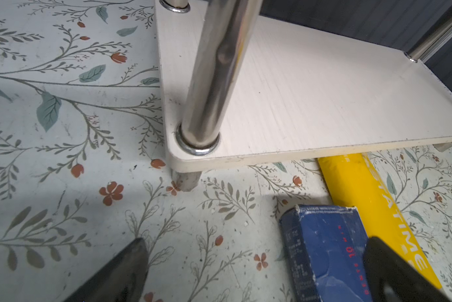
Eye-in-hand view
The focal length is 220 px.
### Does the end effector have to travel left to line up with the narrow box at (x=325, y=260)?
a) No
b) Yes
a) No

### camera to the narrow box at (x=325, y=260) distance pls
a) 3.7 centimeters
b) 16.5 centimeters
c) 1.7 centimeters
d) 7.8 centimeters
b) 16.5 centimeters

